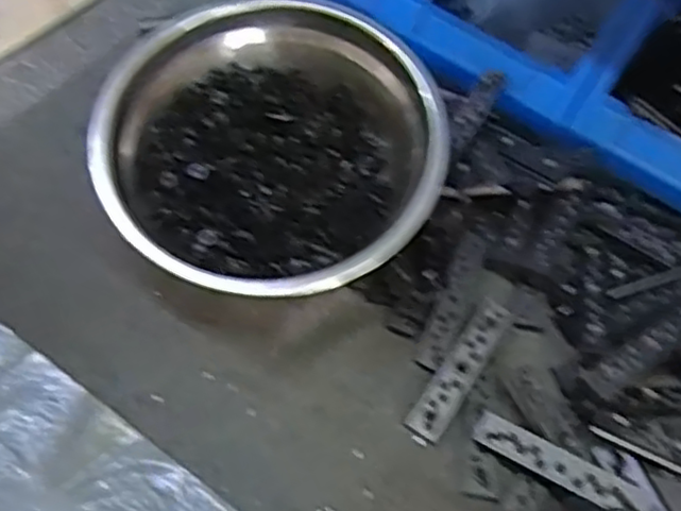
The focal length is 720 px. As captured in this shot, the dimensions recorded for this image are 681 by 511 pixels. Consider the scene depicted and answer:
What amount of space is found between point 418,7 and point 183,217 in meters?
0.22

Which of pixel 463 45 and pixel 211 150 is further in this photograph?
pixel 463 45

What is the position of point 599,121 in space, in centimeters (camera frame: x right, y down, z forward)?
(16.6, -8.6, 45.8)

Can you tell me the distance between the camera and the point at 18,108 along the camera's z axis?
48.1 centimetres

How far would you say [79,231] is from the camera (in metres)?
0.44

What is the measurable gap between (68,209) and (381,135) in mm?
203

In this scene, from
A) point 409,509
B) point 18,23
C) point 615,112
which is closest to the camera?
point 409,509

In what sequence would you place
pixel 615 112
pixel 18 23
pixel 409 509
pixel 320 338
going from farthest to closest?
1. pixel 18 23
2. pixel 615 112
3. pixel 320 338
4. pixel 409 509

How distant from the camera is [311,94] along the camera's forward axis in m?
0.47

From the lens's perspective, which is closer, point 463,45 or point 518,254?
point 518,254

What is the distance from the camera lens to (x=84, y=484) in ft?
1.17

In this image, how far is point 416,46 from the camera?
1.641 ft

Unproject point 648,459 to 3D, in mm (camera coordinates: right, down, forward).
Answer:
(159, 105, 372)

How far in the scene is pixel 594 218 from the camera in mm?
461

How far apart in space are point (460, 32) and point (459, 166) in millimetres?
103

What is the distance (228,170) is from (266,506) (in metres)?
0.20

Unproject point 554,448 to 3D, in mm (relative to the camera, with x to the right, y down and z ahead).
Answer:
(110, 100, 373)

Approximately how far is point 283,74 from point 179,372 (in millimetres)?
206

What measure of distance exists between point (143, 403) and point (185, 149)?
0.15m

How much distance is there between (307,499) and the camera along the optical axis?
14.36 inches

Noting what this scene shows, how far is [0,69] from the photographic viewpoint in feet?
1.62

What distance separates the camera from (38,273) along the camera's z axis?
0.42 metres

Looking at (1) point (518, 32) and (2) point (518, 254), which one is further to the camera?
(1) point (518, 32)
